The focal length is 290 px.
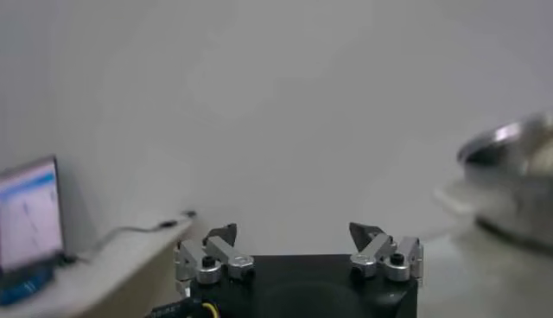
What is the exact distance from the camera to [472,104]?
23.22 inches

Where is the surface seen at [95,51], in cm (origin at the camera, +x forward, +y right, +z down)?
(69.2, -44.4, -27.5)

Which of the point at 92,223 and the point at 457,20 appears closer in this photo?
the point at 457,20

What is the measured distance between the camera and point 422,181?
0.622 m

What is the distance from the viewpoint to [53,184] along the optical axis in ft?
2.324

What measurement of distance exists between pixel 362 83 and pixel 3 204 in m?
0.935

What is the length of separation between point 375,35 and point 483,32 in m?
0.212

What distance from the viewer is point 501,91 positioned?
0.580 metres

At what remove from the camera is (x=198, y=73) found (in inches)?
26.05

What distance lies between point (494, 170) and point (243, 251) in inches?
22.24

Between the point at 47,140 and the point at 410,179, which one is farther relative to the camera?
the point at 47,140

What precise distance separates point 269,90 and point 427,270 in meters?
0.480

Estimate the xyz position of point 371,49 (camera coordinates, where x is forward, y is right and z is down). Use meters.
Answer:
(0.602, 0.202, -0.242)

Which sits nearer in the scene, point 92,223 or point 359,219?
point 359,219

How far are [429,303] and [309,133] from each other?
386 mm

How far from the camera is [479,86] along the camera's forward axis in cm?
58.4

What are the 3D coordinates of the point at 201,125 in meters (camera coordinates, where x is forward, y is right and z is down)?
(0.676, -0.178, -0.090)

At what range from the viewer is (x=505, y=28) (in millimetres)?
565

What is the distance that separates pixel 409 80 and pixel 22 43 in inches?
36.96

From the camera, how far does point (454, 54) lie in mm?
582

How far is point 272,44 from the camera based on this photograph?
0.630 meters
